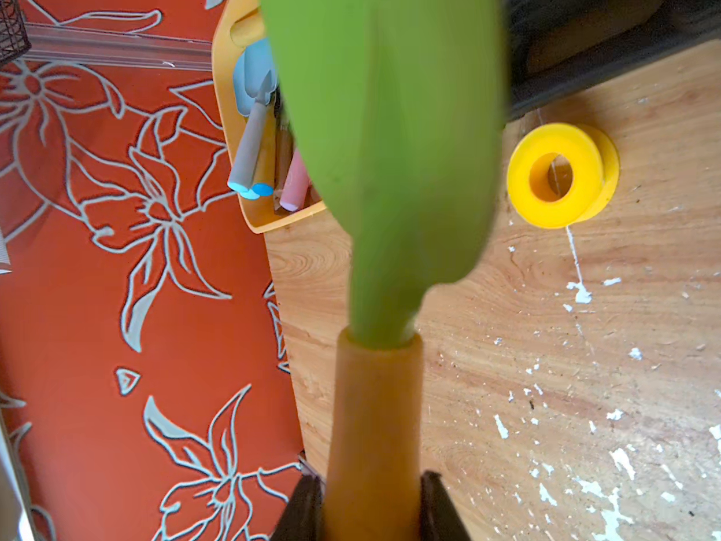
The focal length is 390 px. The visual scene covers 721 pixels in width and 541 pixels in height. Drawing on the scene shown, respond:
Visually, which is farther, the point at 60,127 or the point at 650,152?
the point at 60,127

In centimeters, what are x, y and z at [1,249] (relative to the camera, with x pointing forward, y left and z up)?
(52.4, 47.3, 2.5)

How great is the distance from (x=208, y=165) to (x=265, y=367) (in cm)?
36.8

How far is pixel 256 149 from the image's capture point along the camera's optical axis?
18.73 inches

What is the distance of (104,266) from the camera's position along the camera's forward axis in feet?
2.056

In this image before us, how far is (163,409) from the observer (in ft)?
2.200

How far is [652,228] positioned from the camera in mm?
215

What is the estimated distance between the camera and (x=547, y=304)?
278 mm

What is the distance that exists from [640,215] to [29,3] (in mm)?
725

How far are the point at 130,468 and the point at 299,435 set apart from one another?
29.9cm

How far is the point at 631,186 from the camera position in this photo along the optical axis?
219mm

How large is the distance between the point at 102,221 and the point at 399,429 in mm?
694

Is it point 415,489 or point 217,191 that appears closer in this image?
point 415,489

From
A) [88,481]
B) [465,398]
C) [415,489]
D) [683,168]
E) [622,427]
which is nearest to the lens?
[415,489]

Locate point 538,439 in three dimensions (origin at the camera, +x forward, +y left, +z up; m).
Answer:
(0.307, -0.142, -0.126)

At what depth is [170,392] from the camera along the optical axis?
0.676 metres

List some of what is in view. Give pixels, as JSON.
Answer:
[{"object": "handle", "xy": [370, 416]}]

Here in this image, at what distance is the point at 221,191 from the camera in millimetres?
726
